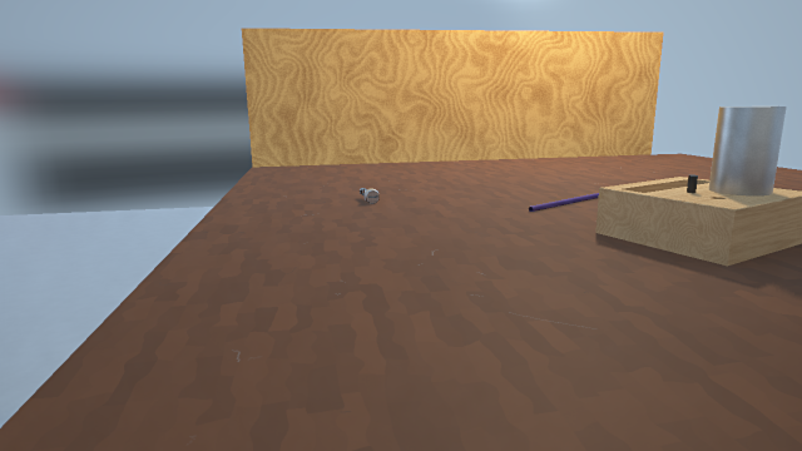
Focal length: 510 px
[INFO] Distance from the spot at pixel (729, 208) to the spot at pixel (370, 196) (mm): 318
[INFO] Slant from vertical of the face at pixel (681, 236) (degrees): 0
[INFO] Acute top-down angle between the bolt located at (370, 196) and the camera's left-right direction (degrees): 70
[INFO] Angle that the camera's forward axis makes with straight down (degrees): 76
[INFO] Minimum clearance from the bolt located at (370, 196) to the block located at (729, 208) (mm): 221
